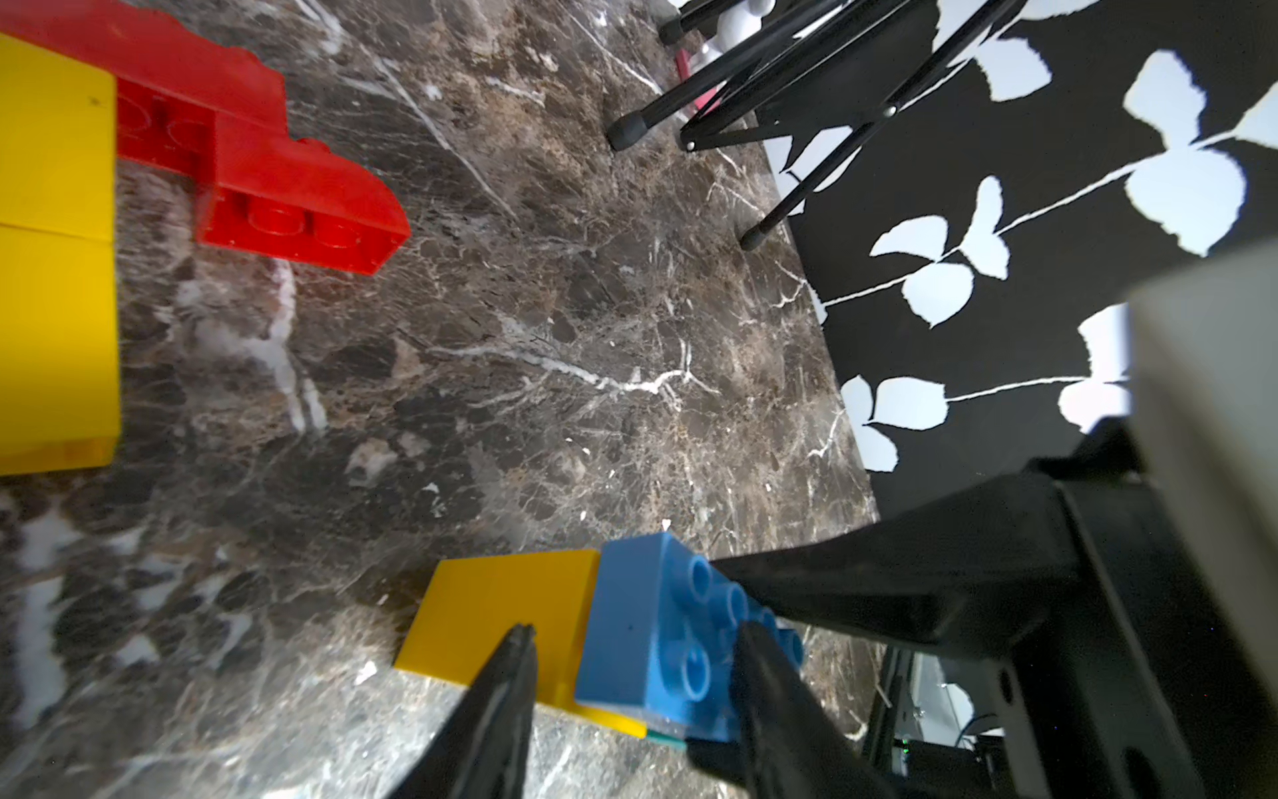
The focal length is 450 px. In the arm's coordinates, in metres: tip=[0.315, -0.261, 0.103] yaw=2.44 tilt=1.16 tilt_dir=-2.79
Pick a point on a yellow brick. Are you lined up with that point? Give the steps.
Yellow brick: at (486, 594)
Where the gripper would land if lowered straight down: (628, 641)
Error right in the picture ≈ -0.003 m
Error up in the picture ≈ 0.010 m
Picture right, in the arm's axes = (cos(yaw), sin(yaw)) = (cos(2.44), sin(2.44)) = (-0.764, 0.645)
Picture up, in the arm's axes = (-sin(yaw), cos(yaw)) = (-0.645, -0.764)
Move = error right · picture right + error up · picture up = -0.003 · (-0.764, 0.645) + 0.010 · (-0.645, -0.764) = (-0.004, -0.010) m
Goal = tip + move = (0.315, -0.261) + (-0.004, -0.010) = (0.311, -0.271) m
Distance to move = √((-0.004)² + (-0.010)²) = 0.011 m
Lined up (within 0.02 m)? 0.011 < 0.02, so yes
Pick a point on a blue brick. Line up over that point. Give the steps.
Blue brick: at (667, 608)
Where the gripper would land if lowered straight down: (628, 641)
Error right in the picture ≈ 0.000 m
Error up in the picture ≈ 0.006 m
Picture right, in the arm's axes = (cos(yaw), sin(yaw)) = (cos(2.44), sin(2.44)) = (-0.764, 0.645)
Picture up, in the arm's axes = (-sin(yaw), cos(yaw)) = (-0.645, -0.764)
Move = error right · picture right + error up · picture up = 0.000 · (-0.764, 0.645) + 0.006 · (-0.645, -0.764) = (-0.004, -0.005) m
Goal = tip + move = (0.315, -0.261) + (-0.004, -0.005) = (0.311, -0.266) m
Distance to move = √((-0.004)² + (-0.005)²) = 0.006 m
Lined up before the move (within 0.02 m)? 0.006 < 0.02, so yes
